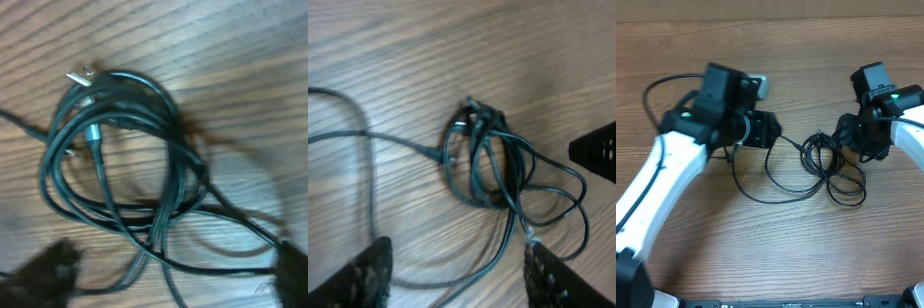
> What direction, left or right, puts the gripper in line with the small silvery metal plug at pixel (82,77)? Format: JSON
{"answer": "left"}
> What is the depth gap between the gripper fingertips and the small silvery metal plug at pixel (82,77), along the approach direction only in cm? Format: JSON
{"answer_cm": 10.9}
